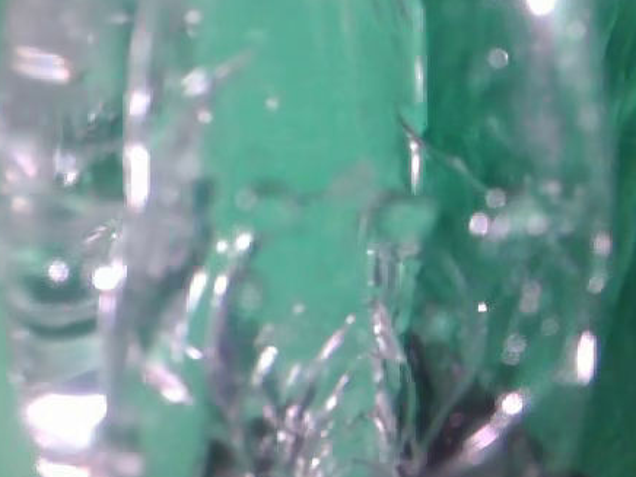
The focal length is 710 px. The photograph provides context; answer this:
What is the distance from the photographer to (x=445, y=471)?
0.091 m

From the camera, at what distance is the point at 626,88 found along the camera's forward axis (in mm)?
378

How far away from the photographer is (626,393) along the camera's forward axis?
387 mm

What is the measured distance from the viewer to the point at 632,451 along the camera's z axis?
38.8 cm

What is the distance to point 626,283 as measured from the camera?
38.4cm

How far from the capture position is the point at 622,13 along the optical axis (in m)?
0.376

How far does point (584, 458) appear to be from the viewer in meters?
0.395

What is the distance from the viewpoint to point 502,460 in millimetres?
84
